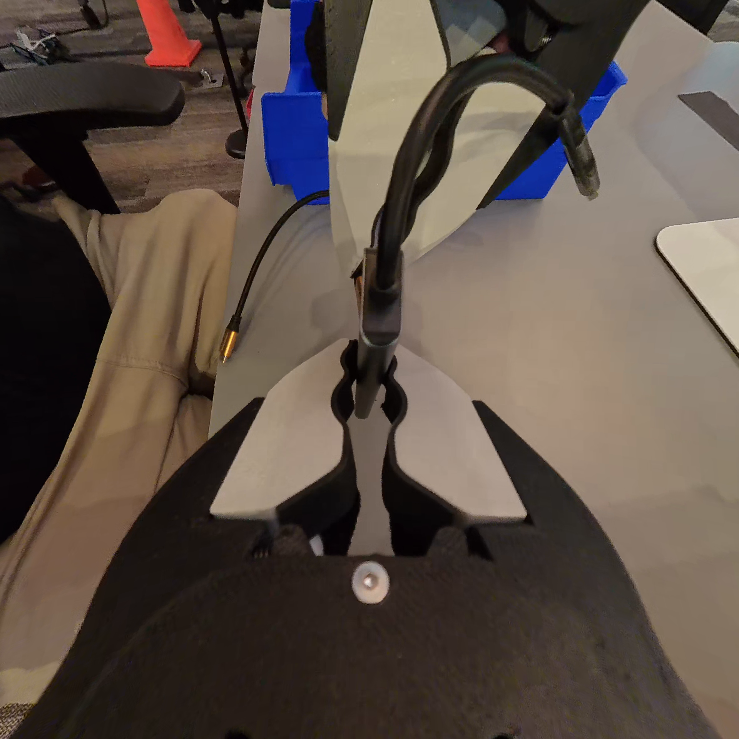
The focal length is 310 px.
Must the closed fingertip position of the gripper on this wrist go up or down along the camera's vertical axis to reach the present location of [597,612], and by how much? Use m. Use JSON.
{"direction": "down", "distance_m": 0.049}

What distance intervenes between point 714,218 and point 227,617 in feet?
1.608

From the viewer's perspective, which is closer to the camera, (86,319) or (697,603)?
(697,603)

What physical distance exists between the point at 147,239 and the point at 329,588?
384 mm

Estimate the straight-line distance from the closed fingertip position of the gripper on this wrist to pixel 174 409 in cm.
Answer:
22.3

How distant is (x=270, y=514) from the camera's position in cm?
6.3

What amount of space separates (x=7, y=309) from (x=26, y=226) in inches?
3.26

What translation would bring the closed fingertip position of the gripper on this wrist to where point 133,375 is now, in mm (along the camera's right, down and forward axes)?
(-202, 15, 122)

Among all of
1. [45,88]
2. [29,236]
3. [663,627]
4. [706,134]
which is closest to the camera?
[663,627]

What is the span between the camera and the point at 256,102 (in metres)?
0.442

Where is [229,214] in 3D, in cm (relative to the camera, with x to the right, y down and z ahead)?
(-16.3, -17.9, 35.9)

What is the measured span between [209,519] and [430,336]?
22.2cm

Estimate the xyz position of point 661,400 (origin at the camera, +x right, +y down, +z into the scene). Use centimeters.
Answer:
(21.5, 2.3, 22.8)

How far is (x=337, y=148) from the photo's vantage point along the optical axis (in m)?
0.106

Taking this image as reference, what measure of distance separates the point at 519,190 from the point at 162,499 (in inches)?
15.23

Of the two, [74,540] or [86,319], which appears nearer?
[74,540]

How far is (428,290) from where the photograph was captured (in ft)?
0.924

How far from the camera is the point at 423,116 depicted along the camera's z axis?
69mm

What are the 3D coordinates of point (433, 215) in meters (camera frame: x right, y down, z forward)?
(0.026, -0.062, 0.126)

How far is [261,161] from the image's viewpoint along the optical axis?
375 millimetres

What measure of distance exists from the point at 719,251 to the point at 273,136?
0.417 m

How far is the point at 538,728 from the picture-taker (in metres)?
0.037

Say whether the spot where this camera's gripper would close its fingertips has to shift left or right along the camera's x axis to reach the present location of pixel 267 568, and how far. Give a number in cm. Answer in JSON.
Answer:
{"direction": "left", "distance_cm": 1.7}

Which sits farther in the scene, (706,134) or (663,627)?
(706,134)

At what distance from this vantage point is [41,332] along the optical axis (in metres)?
0.222

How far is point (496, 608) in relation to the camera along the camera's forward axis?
4.7 centimetres

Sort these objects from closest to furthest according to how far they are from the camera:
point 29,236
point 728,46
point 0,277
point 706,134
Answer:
1. point 0,277
2. point 29,236
3. point 706,134
4. point 728,46
